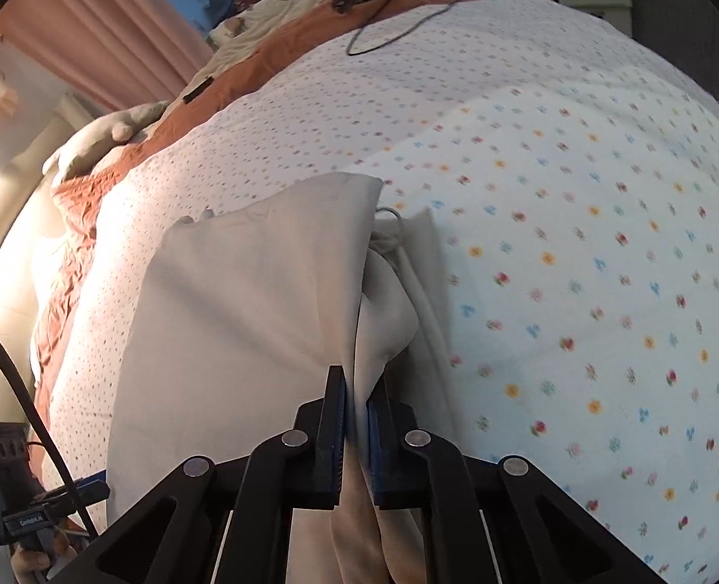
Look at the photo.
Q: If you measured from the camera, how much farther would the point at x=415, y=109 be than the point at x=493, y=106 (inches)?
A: Approximately 2.1 inches
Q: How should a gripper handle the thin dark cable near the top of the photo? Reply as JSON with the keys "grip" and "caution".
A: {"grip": "pinch it gently and lift slowly", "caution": "avoid tugging or kinking it, as it may be attached to something"}
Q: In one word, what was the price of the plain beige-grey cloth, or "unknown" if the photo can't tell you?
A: Unknown
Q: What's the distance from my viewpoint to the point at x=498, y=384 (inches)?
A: Approximately 7.0 inches
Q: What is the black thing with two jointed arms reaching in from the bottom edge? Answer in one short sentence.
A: It is a two-fingered gripper.
